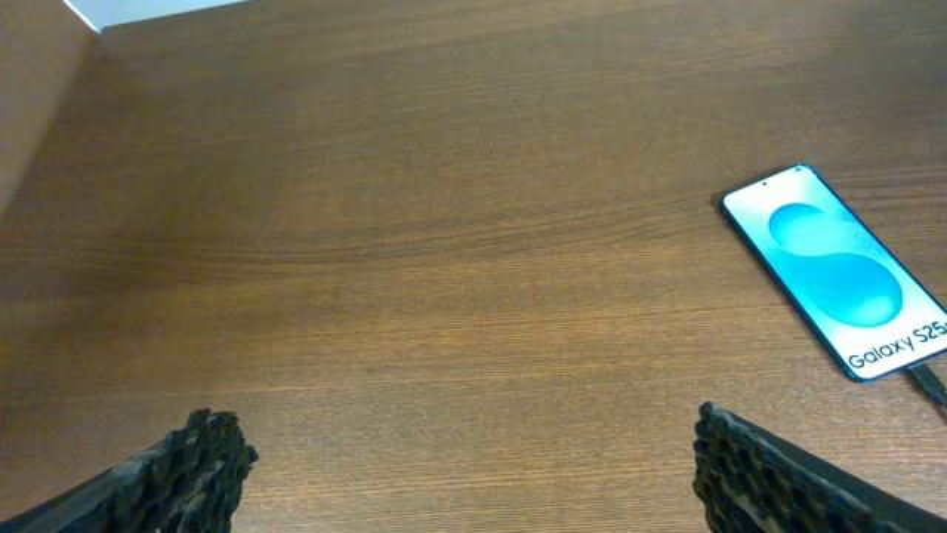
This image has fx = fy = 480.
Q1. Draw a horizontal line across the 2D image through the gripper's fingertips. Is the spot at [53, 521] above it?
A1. no

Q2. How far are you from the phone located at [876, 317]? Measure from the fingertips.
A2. 13.6 inches

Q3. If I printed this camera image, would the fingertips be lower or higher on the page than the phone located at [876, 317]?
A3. lower

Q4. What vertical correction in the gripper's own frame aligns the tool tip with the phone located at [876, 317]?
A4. down 3.8 inches

